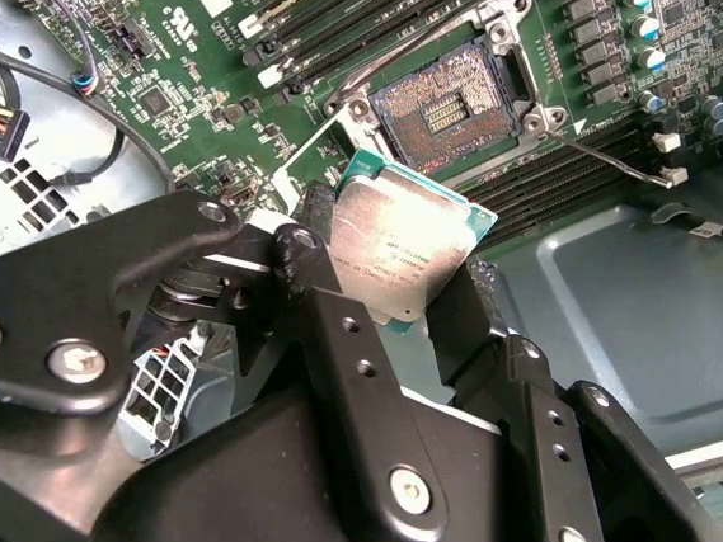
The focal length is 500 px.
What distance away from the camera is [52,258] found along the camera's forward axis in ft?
0.249

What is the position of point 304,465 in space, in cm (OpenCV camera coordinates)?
(-0.8, 2.7, 6.9)

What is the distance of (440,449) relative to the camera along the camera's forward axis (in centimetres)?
8.0

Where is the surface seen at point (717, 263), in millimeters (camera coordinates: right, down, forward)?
(158, -3, 222)

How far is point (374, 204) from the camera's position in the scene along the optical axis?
0.141 m

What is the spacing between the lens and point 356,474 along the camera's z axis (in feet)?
0.213

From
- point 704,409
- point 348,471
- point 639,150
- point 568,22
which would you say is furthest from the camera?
point 639,150

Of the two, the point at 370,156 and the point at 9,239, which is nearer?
the point at 370,156

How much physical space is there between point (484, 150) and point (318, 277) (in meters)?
0.178

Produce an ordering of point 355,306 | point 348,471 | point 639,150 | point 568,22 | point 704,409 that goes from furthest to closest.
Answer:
point 639,150
point 568,22
point 704,409
point 355,306
point 348,471

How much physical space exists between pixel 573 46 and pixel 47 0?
23.5cm

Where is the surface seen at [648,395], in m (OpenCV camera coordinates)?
(0.112, 0.049, 0.195)

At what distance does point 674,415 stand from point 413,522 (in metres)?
0.167

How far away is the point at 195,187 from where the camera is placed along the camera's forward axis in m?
0.269

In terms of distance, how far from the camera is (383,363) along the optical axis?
0.085 metres

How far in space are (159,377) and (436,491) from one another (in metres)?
0.261

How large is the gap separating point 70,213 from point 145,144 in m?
0.071

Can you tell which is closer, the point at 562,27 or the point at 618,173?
the point at 562,27

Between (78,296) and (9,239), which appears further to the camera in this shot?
(9,239)

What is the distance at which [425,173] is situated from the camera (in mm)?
262

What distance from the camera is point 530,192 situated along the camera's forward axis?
26.9cm

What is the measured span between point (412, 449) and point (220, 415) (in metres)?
0.271

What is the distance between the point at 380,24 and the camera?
22.1cm
